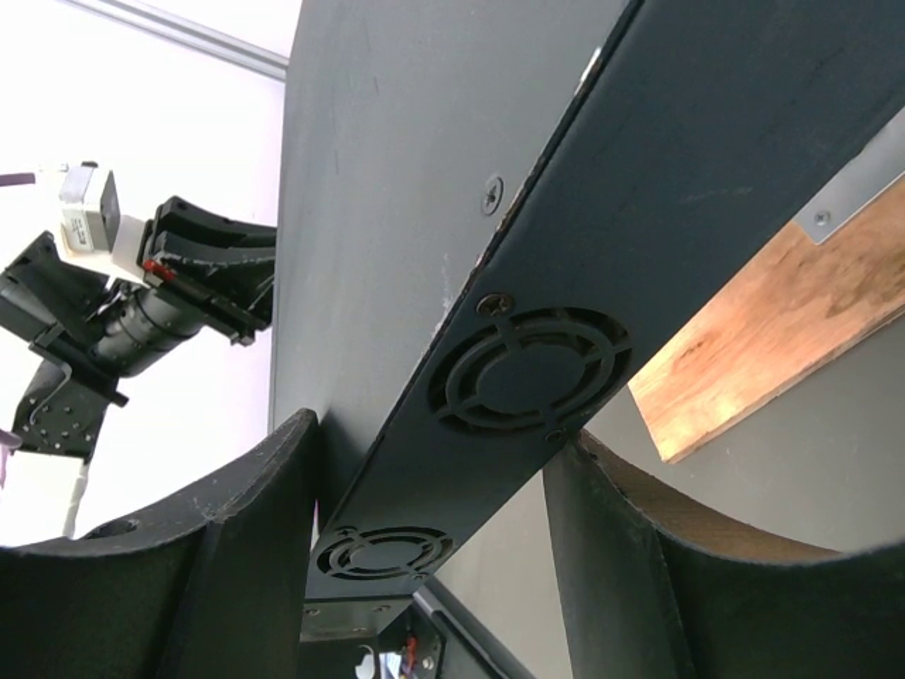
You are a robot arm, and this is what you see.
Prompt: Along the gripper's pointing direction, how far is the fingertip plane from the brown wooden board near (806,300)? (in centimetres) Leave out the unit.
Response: 15.6

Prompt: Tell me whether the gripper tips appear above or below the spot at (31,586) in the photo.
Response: above

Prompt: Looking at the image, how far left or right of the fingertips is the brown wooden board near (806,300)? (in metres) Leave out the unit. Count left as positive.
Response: -0.222

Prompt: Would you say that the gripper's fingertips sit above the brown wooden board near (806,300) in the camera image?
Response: no

